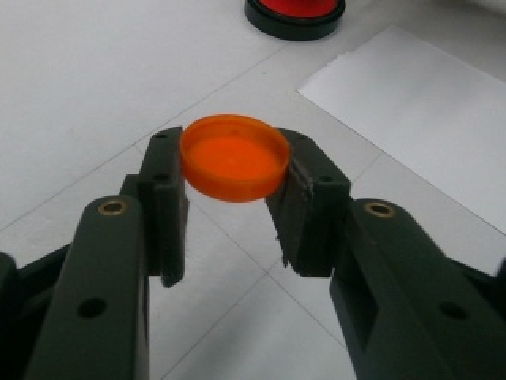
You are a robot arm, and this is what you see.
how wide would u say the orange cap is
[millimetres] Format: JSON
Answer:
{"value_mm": 31}
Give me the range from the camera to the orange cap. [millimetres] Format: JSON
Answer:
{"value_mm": 107}
